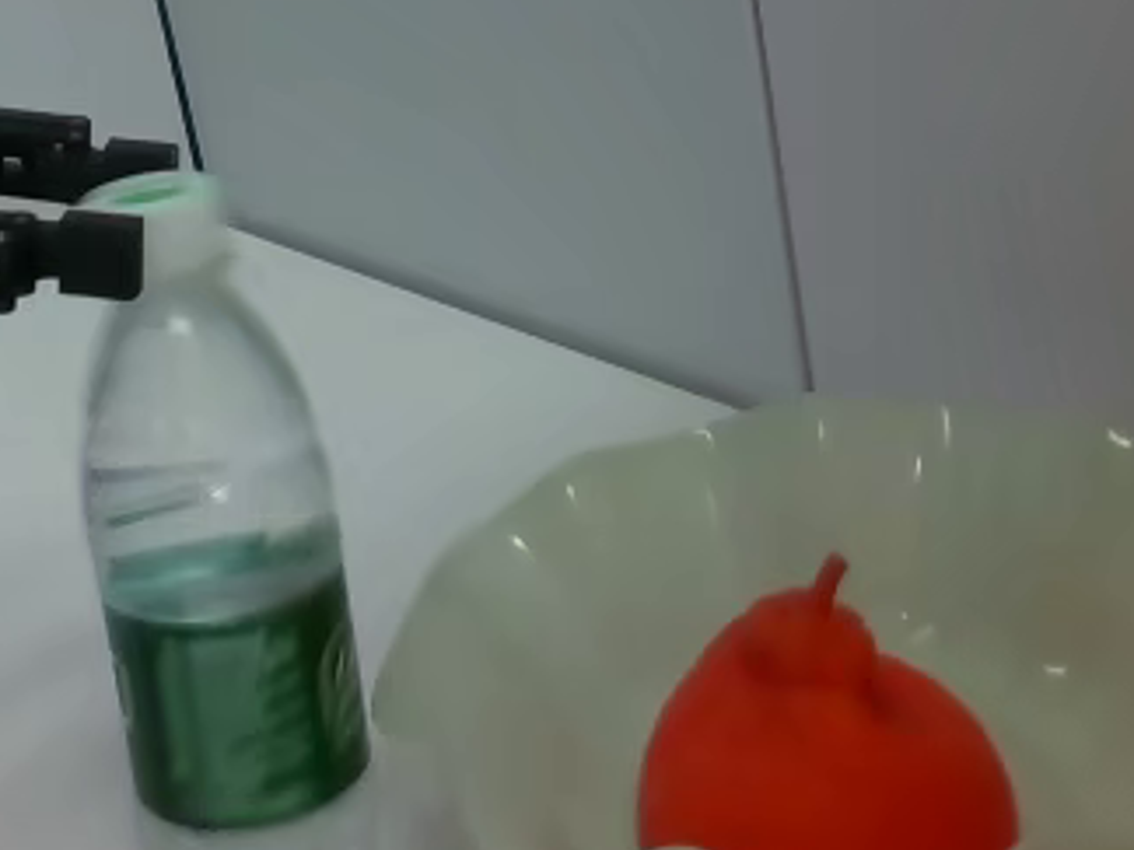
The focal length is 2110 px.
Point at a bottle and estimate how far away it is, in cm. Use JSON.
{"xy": [211, 529], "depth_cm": 47.9}
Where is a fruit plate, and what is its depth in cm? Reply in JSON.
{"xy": [1132, 624], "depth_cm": 53.1}
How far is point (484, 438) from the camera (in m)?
0.76
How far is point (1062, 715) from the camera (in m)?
0.53
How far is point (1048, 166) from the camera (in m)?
0.59
